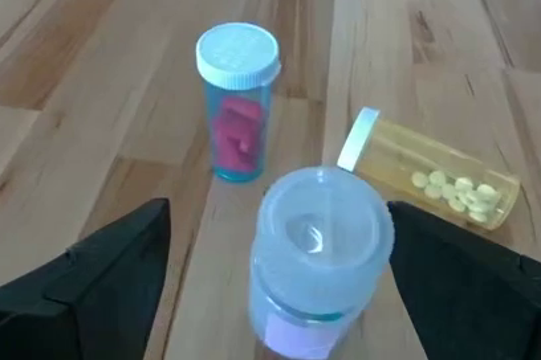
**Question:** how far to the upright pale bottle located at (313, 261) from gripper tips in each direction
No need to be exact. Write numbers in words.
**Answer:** four millimetres to the right, zero millimetres down and seventeen millimetres back

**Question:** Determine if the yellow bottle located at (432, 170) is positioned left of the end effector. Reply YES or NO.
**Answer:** NO

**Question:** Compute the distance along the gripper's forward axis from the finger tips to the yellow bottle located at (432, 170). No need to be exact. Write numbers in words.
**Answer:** sixty millimetres

